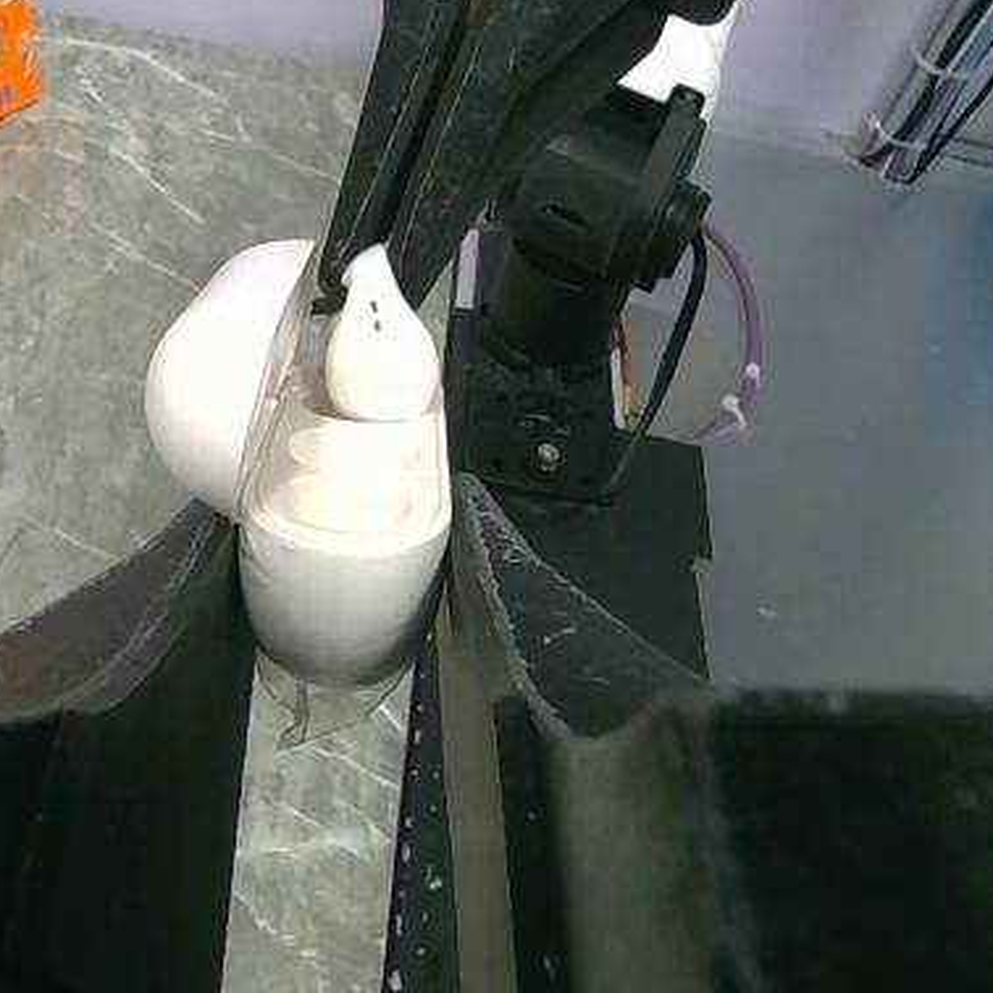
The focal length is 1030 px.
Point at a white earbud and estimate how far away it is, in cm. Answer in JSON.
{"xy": [379, 355], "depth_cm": 13.7}
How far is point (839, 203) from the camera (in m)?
0.67
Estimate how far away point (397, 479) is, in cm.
12.1
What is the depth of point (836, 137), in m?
0.73
